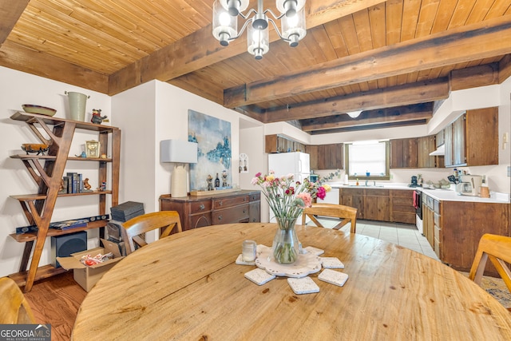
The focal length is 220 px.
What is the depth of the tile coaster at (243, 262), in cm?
106.0
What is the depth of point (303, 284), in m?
0.85
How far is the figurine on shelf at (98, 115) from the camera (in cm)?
277.3
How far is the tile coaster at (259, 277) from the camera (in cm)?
92.6
